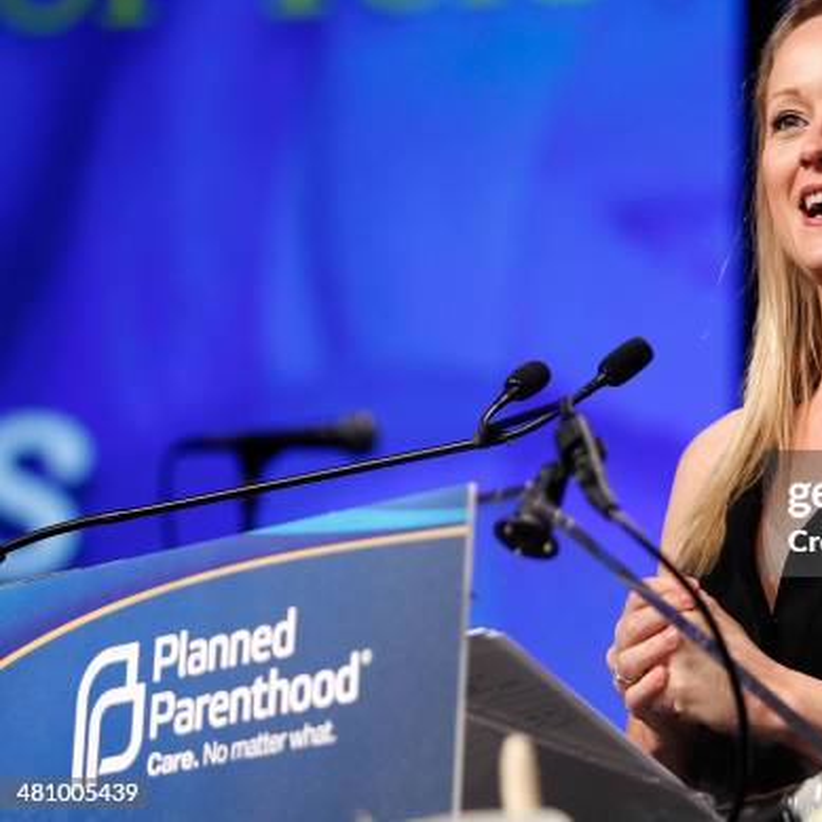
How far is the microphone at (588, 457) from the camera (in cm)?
526.1
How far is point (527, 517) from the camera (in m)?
5.231
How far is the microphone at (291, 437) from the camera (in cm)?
628.1
